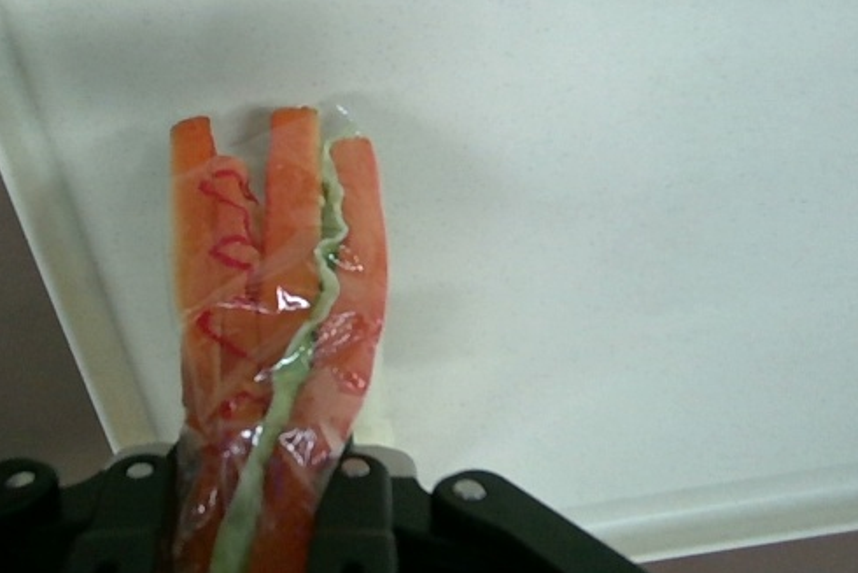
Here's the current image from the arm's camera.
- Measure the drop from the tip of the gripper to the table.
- The drop is 58 millimeters.
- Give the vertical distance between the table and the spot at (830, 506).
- Its height is 0 millimeters.
